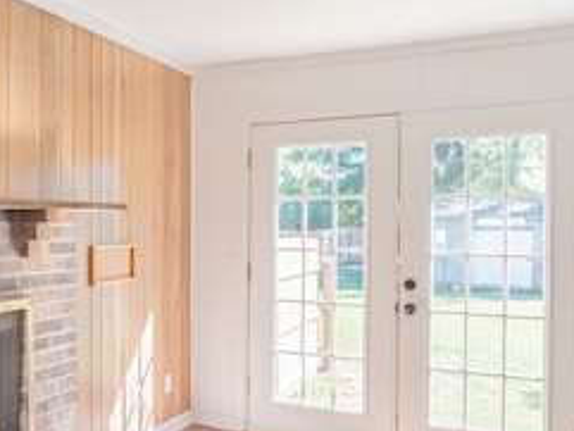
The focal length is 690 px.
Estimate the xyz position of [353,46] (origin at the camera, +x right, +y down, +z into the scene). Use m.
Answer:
(0.34, -0.98, 4.26)

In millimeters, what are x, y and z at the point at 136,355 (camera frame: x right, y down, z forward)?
(-901, 837, 3990)

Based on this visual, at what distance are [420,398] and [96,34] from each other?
274 cm

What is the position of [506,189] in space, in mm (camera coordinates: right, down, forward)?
(1121, -135, 4115)

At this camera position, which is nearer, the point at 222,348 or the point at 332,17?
the point at 332,17

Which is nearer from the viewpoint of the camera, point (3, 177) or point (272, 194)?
point (3, 177)

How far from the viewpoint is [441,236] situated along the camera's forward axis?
13.8ft

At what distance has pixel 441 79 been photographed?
4225 millimetres

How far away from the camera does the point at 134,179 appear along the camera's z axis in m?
3.98

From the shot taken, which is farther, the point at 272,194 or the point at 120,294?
the point at 272,194

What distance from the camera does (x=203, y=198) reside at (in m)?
4.66

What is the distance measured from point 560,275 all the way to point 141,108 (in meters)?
2.44

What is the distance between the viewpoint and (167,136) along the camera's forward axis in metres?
4.39

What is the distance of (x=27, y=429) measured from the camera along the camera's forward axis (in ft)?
9.12

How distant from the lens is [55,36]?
3.21 metres

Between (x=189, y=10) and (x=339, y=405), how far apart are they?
251 centimetres

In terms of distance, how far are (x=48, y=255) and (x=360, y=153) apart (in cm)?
208

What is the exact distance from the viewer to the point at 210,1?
3311 mm

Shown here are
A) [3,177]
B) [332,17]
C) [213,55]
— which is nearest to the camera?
[3,177]

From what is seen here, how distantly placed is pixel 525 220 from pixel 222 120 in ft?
6.14

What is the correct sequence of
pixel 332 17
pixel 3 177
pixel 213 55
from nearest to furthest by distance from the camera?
pixel 3 177, pixel 332 17, pixel 213 55

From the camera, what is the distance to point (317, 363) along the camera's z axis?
4.44 meters

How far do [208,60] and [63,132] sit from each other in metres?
1.48
